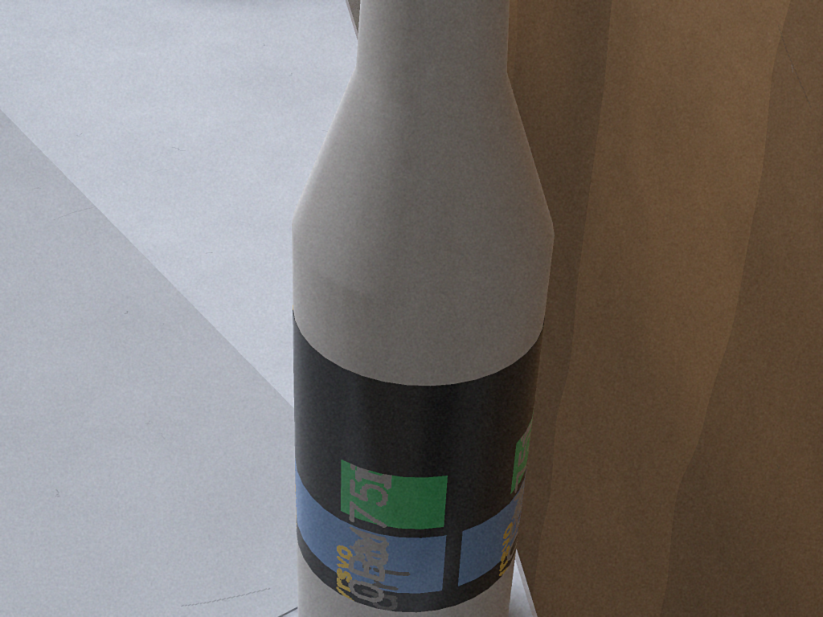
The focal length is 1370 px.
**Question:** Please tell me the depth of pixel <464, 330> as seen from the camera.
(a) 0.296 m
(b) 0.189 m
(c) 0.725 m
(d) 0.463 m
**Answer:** a

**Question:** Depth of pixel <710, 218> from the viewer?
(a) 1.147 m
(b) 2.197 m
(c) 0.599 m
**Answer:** c

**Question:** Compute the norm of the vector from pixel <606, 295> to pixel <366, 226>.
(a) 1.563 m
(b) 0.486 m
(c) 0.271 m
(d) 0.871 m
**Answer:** b

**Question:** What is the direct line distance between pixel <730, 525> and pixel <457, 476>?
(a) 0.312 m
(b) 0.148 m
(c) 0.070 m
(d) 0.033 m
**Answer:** a

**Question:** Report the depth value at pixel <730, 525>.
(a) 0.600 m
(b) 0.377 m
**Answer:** a

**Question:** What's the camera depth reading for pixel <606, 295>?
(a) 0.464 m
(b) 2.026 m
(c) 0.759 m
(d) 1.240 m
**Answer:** c

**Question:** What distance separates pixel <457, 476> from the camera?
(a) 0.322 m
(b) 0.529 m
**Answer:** a

